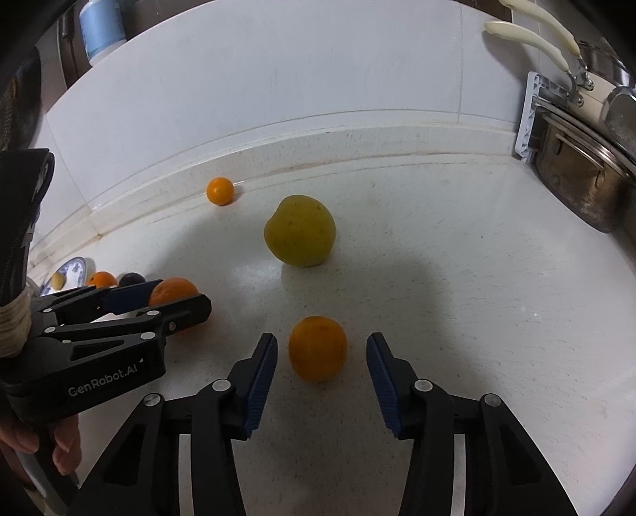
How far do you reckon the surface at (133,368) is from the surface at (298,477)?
93 mm
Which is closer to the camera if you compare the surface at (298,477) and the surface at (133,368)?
the surface at (133,368)
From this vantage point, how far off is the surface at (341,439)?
104 mm
